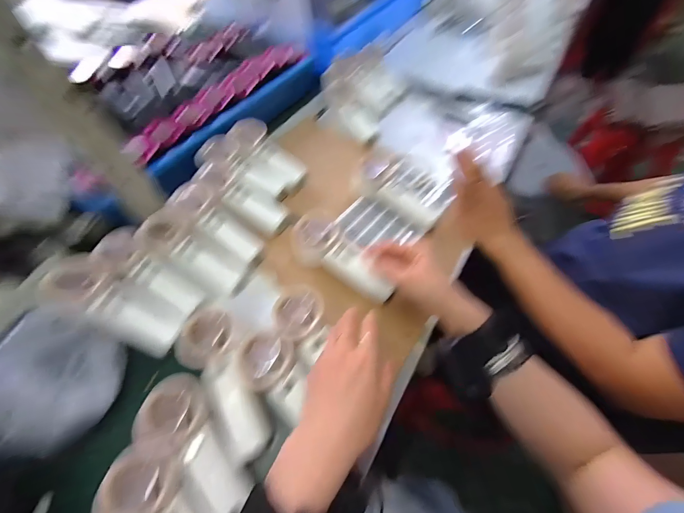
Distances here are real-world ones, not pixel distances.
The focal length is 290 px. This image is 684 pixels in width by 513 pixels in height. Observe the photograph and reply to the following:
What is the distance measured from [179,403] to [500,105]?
2.429ft

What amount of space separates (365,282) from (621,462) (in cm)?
29.2

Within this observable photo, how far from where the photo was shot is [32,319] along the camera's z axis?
303mm

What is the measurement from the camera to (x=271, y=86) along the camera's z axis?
0.59 m

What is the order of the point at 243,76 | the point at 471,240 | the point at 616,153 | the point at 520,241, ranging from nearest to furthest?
the point at 520,241 → the point at 471,240 → the point at 243,76 → the point at 616,153

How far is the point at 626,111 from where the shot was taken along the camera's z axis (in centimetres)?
116.1

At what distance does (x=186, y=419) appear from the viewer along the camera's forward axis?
0.922 ft

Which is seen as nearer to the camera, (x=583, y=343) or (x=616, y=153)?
(x=583, y=343)

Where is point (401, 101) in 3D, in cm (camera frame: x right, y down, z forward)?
(13.4, -35.0, 65.4)

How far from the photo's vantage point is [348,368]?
0.830 ft

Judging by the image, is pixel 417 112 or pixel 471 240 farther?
pixel 417 112

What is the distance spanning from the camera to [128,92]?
1.620ft

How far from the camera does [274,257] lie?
423mm

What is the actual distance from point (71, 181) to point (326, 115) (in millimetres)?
449

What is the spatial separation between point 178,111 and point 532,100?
765mm

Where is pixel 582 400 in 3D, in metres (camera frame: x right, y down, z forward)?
(0.256, 0.153, 0.307)

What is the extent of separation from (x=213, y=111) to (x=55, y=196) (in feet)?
0.89

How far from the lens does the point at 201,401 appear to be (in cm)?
30.0

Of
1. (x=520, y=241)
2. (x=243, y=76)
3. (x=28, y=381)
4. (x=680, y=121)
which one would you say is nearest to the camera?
(x=28, y=381)

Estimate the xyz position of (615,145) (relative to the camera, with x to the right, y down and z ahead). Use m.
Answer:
(1.121, -0.456, 1.188)

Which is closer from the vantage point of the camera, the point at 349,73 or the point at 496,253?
the point at 496,253

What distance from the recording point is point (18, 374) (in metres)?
0.26

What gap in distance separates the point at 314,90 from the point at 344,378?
2.191ft
